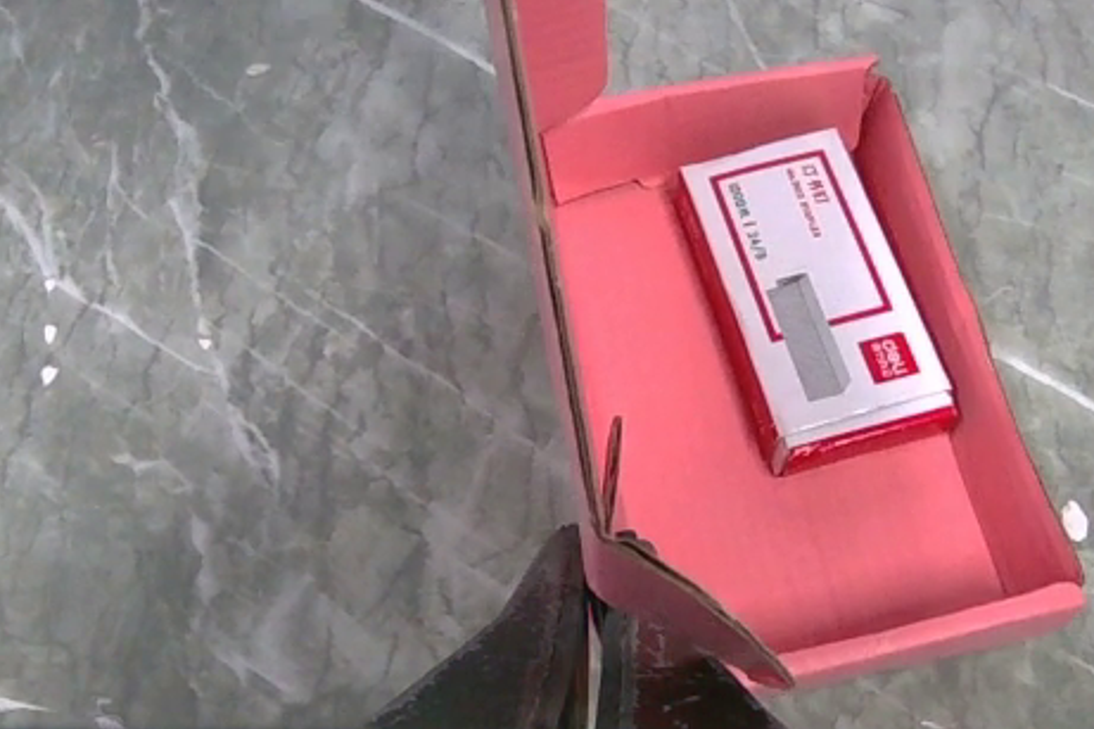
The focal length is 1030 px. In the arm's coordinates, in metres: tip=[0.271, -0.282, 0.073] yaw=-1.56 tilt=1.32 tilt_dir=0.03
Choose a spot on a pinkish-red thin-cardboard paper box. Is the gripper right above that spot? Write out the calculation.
Pinkish-red thin-cardboard paper box: pixel (786, 547)
Going straight down, the gripper lands at: (635, 648)
Gap right in the image ~ 0.030 m
Gap up in the image ~ 0.021 m
Image right, in the arm's axes = (cos(yaw), sin(yaw)) = (cos(-1.56), sin(-1.56)) = (0.011, -1.000)
Image up, in the arm's axes = (-sin(yaw), cos(yaw)) = (1.000, 0.011)
Move = gap right * image right + gap up * image up = 0.030 * (0.011, -1.000) + 0.021 * (1.000, 0.011) = (0.021, -0.030) m
New position = tip + move = (0.271, -0.282) + (0.021, -0.030) = (0.292, -0.312) m
Length of the move = sqrt(0.021**2 + (-0.030)**2) = 0.037 m
Lined up (within 0.02 m)? 0.037 >= 0.02, so no
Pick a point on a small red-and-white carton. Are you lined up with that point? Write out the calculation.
Small red-and-white carton: pixel (812, 295)
Going straight down, the gripper lands at: (635, 648)
Gap right in the image ~ 0.036 m
Gap up in the image ~ 0.069 m
Image right, in the arm's axes = (cos(yaw), sin(yaw)) = (cos(-1.56), sin(-1.56)) = (0.011, -1.000)
Image up, in the arm's axes = (-sin(yaw), cos(yaw)) = (1.000, 0.011)
Move = gap right * image right + gap up * image up = 0.036 * (0.011, -1.000) + 0.069 * (1.000, 0.011) = (0.069, -0.035) m
New position = tip + move = (0.271, -0.282) + (0.069, -0.035) = (0.340, -0.317) m
Length of the move = sqrt(0.069**2 + (-0.035)**2) = 0.077 m
Lined up (within 0.02 m)? 0.077 >= 0.02, so no
